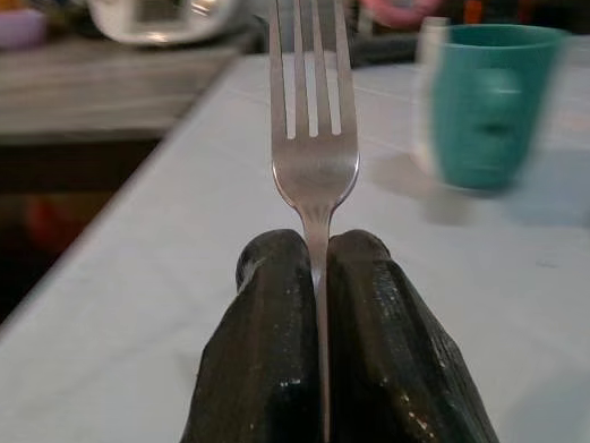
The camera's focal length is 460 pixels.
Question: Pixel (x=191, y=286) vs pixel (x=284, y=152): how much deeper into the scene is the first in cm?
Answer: 13.7 cm.

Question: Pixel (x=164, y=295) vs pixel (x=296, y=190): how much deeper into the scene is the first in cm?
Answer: 13.8 cm.

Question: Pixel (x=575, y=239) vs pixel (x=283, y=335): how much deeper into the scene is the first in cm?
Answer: 21.5 cm.

